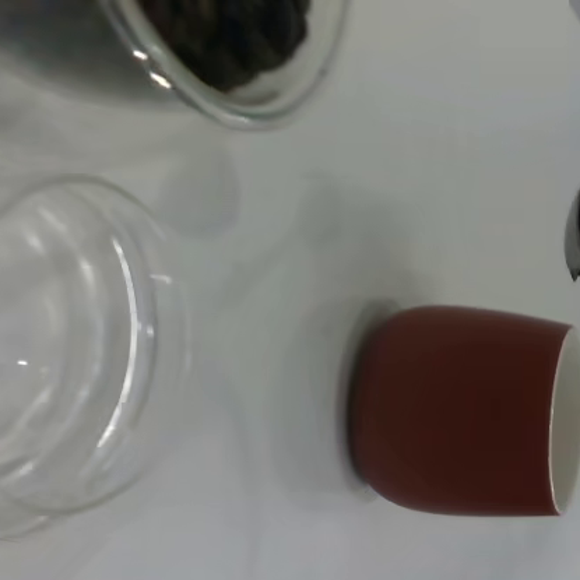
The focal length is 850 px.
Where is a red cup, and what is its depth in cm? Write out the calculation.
Location: (467, 411)
Opposite edges: (466, 308), (466, 515)
Apparent size = 515 - 308 = 207 px
Real size ~ 8.7 cm
Depth = focal length * real size / apparent size = 850 * 8.7 / 207 = 35.7 cm
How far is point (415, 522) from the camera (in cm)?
44.6
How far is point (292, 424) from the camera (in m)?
0.322
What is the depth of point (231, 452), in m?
0.286
